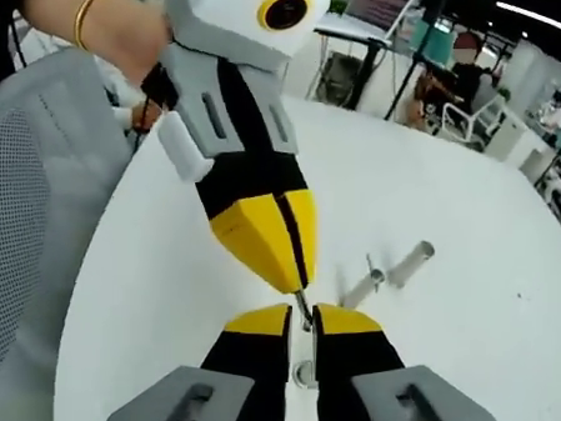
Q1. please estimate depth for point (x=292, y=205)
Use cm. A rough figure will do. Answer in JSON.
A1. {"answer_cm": 13}

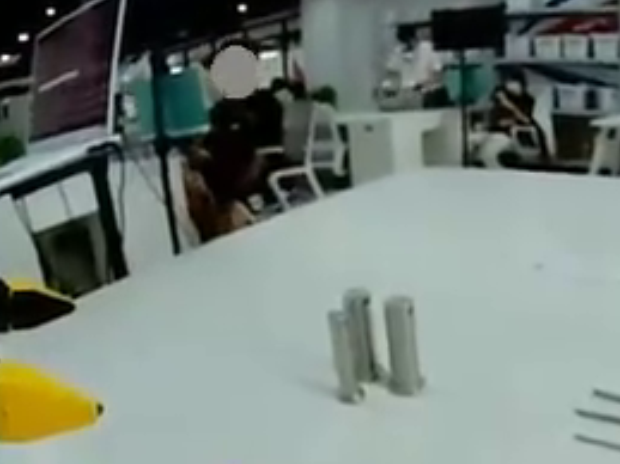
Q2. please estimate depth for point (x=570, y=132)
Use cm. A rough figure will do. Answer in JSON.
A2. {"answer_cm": 474}

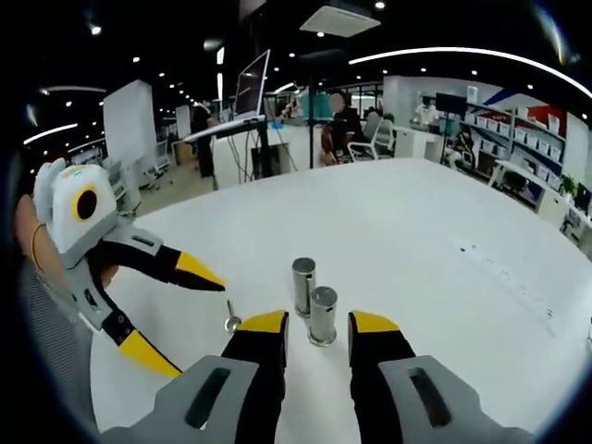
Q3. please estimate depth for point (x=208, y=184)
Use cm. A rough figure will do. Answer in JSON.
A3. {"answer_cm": 290}

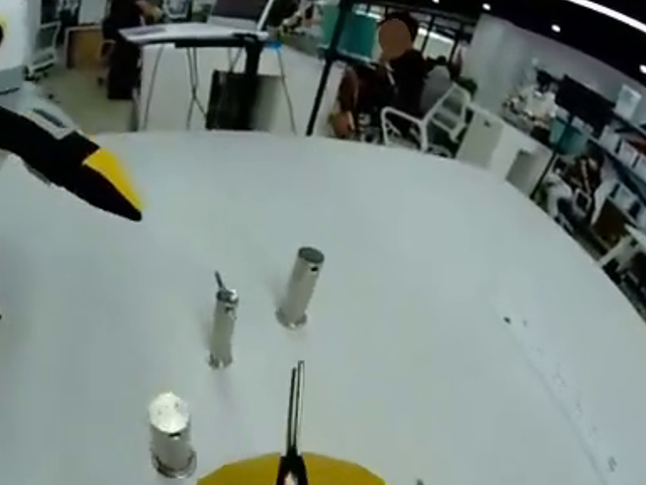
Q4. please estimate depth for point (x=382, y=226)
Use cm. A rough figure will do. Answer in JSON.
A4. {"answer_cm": 46}

